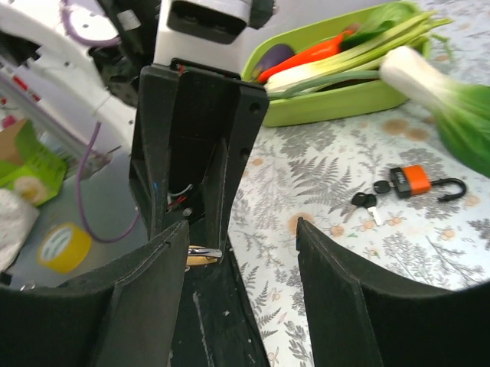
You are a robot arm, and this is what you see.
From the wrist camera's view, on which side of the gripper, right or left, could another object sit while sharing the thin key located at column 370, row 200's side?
Right
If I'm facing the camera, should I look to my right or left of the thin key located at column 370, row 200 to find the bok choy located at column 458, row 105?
Left
